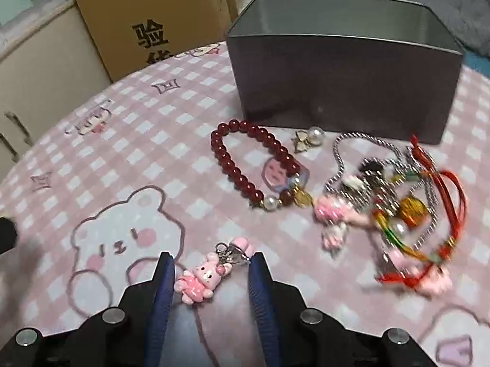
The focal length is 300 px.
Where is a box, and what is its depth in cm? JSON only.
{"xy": [373, 65], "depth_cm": 13.3}
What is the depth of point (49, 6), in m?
0.805
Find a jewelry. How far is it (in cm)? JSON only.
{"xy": [294, 194], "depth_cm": 15.5}
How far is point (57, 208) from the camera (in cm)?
19.7
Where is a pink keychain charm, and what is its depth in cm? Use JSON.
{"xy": [196, 285], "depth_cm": 12.9}
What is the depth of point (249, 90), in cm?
18.1
